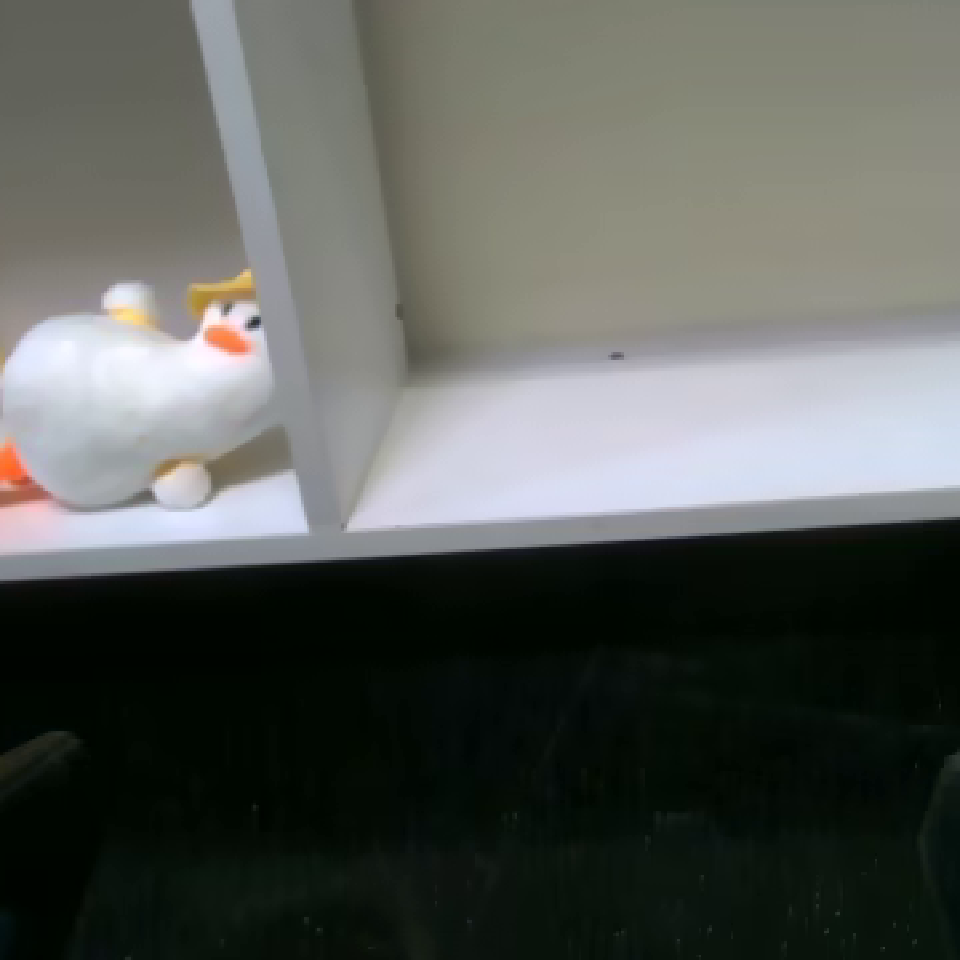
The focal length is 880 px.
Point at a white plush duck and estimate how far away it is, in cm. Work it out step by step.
Pixel: (134, 404)
Edge pixels: (74, 316), (87, 505)
Apparent size = √((87 − 74)² + (505 − 316)²) = 189 px
Real size ≈ 7.3 cm
Distance from the camera = focal length × real size / apparent size = 880 × 7.3 / 189 = 34.0 cm
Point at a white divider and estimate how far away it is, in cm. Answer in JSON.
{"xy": [284, 62], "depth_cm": 28.9}
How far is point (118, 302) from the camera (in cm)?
35.1
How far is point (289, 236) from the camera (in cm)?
28.1
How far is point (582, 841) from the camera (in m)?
0.30
